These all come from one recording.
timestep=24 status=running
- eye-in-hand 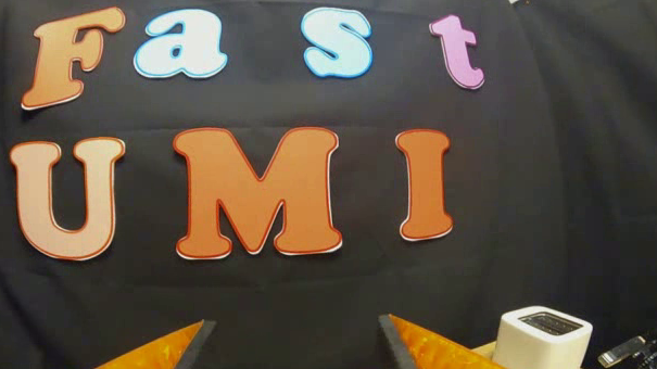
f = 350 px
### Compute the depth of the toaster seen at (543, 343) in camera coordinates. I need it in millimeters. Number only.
544

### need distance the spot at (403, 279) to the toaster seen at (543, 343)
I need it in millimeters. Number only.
424

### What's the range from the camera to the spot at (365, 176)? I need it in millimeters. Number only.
879

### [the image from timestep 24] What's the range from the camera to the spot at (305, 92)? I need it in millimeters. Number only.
900

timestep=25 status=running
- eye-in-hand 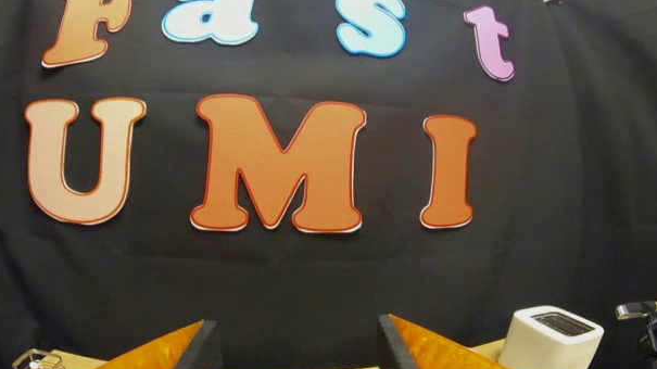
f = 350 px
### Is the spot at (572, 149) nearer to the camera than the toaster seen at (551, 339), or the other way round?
toaster seen at (551, 339)

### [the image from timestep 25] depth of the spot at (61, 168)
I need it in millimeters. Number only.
670

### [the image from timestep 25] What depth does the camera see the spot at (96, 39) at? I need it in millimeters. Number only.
744

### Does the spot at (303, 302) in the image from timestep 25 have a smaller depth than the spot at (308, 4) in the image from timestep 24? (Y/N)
Y

